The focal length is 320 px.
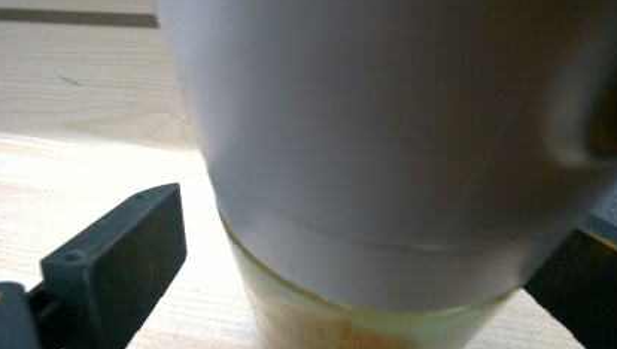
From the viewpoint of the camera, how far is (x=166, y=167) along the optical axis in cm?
20.3

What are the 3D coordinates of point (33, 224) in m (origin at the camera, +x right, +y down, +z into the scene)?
(-0.147, 0.027, 0.171)

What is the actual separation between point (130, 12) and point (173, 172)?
1.056ft

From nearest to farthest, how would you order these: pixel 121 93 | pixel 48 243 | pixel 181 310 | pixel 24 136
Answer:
pixel 181 310, pixel 48 243, pixel 24 136, pixel 121 93

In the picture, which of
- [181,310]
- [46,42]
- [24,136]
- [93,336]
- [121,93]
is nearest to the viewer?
[93,336]

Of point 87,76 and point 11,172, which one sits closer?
point 11,172

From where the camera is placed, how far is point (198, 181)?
0.638 feet

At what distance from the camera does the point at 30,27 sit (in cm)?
36.2

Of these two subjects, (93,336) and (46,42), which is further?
(46,42)

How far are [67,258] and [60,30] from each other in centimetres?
42.4

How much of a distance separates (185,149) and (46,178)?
0.269 ft

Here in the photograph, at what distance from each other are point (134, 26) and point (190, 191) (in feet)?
0.954

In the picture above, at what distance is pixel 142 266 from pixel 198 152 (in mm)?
152

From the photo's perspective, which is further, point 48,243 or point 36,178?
point 36,178

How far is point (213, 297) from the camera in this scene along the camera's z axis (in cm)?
14.5

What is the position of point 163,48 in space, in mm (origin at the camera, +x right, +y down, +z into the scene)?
(-149, -129, 330)

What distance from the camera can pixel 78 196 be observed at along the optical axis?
0.609ft

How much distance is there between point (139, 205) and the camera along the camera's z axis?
0.238ft

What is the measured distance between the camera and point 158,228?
74 millimetres

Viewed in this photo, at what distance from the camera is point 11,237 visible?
165 millimetres

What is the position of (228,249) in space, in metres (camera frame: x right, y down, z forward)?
(-0.040, 0.038, 0.162)

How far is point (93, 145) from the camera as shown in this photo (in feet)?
0.714

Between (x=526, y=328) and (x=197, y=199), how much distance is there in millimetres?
172
